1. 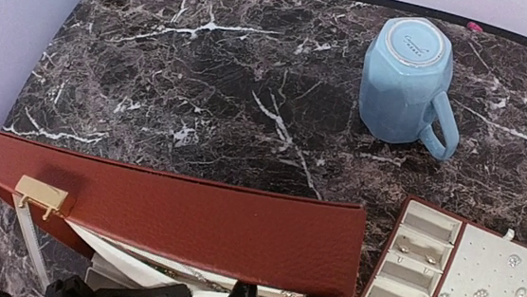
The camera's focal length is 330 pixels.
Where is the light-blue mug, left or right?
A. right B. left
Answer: A
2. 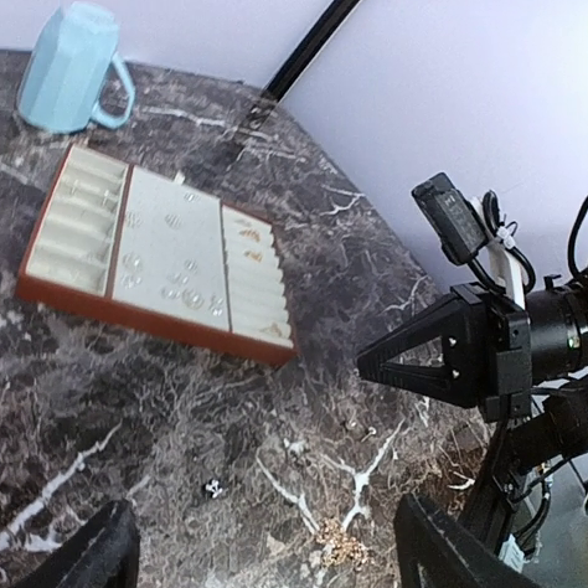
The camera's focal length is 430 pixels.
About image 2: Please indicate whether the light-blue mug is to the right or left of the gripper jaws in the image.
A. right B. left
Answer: B
